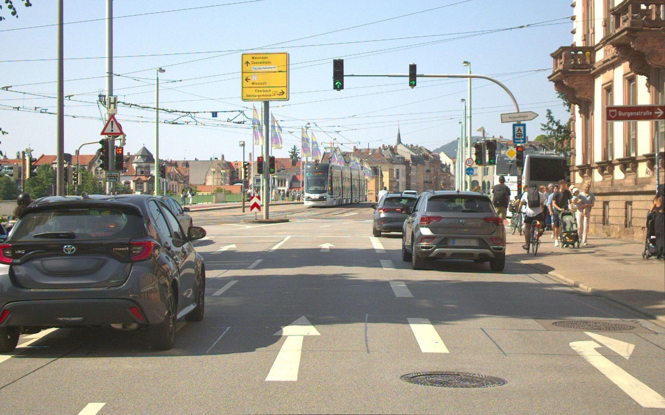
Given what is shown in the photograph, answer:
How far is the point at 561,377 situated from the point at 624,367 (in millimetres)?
1017

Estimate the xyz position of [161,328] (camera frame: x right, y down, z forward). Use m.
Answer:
(-1.45, 1.07, 10.26)

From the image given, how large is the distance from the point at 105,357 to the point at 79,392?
181cm

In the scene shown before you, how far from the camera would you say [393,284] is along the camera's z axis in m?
19.1

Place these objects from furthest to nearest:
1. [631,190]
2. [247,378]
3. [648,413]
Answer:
[631,190]
[247,378]
[648,413]

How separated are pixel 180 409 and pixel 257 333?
4.37 metres

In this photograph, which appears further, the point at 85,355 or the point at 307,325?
the point at 307,325

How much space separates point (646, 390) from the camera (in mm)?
9184

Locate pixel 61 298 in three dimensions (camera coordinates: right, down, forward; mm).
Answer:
(-2310, 818, 10196)

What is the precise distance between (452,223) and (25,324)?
12747mm

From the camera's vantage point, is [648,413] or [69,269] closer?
[648,413]

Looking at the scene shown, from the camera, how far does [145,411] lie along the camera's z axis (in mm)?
8057

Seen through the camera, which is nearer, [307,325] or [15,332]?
[15,332]

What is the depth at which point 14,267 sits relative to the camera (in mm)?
10266

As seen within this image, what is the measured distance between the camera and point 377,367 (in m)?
10.0

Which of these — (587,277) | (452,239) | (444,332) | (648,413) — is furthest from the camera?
(452,239)

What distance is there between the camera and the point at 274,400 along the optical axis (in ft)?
27.8

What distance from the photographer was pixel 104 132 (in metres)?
40.8

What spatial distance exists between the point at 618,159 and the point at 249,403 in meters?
30.3

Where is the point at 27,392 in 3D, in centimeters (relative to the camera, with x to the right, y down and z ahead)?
(-225, 140, 883)

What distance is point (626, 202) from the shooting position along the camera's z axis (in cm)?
3639

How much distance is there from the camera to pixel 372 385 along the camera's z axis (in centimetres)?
920

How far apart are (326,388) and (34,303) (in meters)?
2.95
